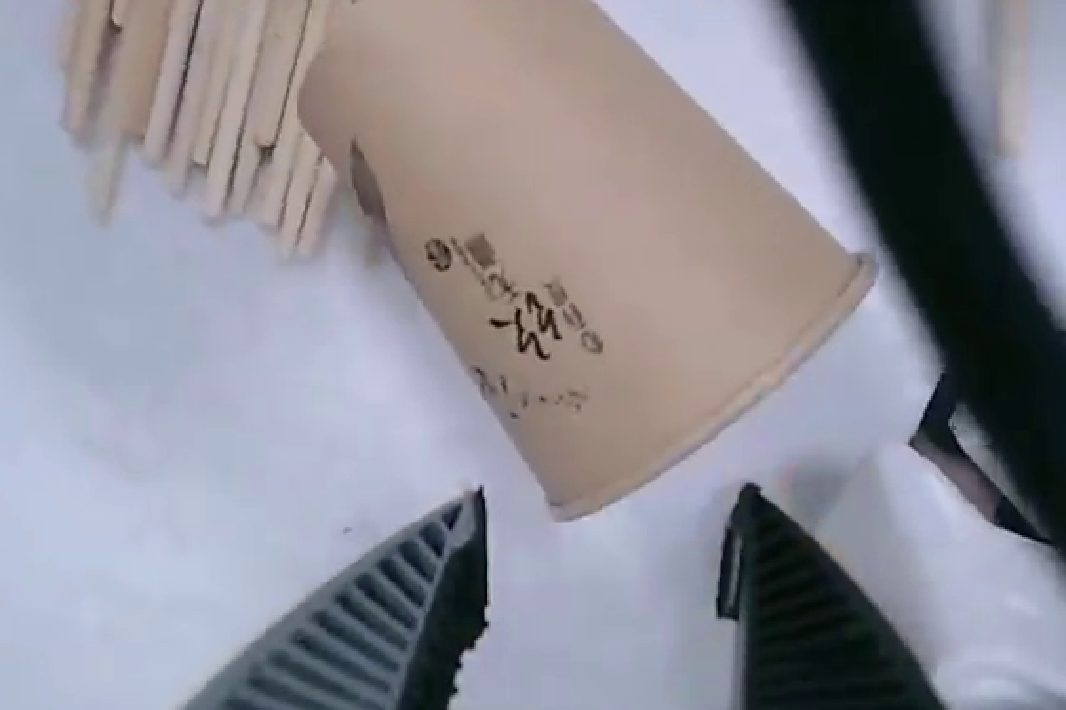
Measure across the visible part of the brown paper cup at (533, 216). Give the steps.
Actual size ~ 5.6 cm
Endpoints: (425, 300), (687, 98)
Size in pixels = sqrt((687 - 425)**2 + (300 - 98)**2) = 331 px
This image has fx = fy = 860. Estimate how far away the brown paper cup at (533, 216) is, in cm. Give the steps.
Depth = focal length * actual size / size in pixels = 860 * 5.6 / 331 = 14.5 cm
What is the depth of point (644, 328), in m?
0.132
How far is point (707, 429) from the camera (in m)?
0.130
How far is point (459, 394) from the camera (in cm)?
21.6
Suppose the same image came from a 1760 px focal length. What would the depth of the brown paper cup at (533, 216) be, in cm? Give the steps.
Depth = focal length * actual size / size in pixels = 1760 * 5.6 / 331 = 29.8 cm
